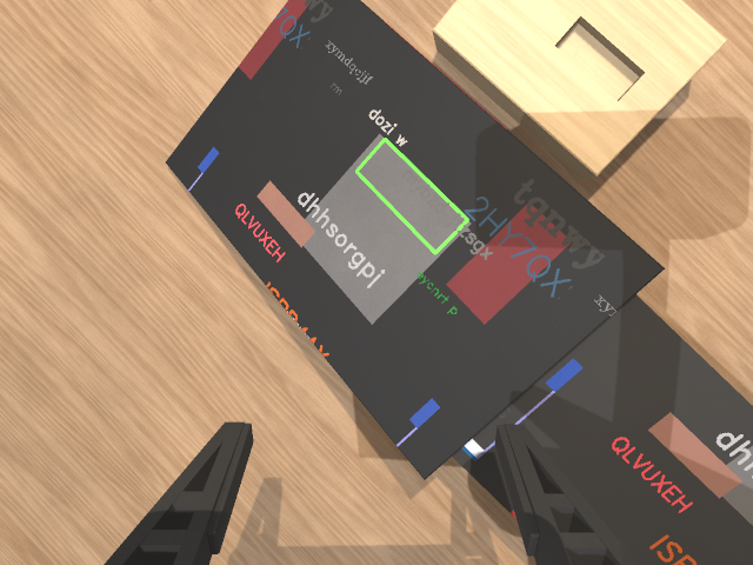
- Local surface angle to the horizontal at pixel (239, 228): 16°
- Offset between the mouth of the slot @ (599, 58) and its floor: 0.6 cm
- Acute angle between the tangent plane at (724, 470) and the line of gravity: 90°
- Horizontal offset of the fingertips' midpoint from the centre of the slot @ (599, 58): 12.0 cm
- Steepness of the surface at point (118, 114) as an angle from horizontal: 0°
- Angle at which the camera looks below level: 76°
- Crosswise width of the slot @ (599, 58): 1.1 cm
